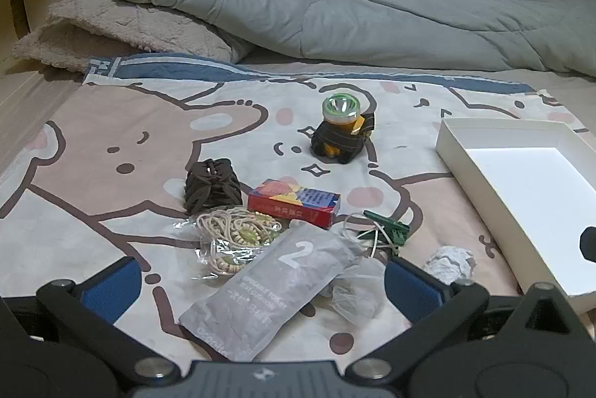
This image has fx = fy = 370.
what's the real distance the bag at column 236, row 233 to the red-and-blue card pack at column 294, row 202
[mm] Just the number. 70
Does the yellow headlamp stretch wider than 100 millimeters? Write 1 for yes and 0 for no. 0
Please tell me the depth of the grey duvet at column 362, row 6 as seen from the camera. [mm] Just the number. 800
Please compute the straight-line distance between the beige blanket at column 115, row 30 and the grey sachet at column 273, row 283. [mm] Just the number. 608
